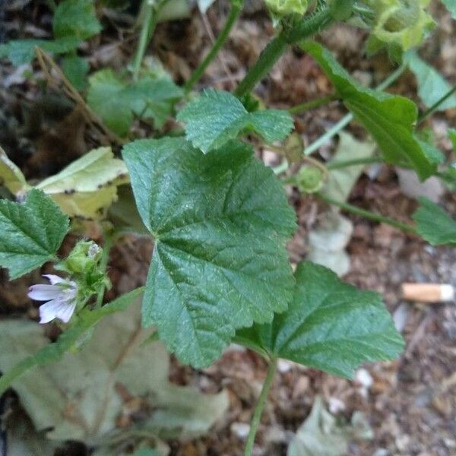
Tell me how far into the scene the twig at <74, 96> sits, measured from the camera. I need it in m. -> Roughly 0.398 m.
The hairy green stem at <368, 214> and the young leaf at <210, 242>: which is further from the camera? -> The hairy green stem is the farther one.
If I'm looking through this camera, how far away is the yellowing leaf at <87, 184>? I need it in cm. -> The yellowing leaf at <87, 184> sits about 37.1 cm away.
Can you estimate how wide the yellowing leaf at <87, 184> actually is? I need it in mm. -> Looks like 31 mm.
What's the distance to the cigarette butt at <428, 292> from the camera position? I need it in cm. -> Somewhere near 48.5 cm.
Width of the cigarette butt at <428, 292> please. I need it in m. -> The cigarette butt at <428, 292>: about 0.009 m.
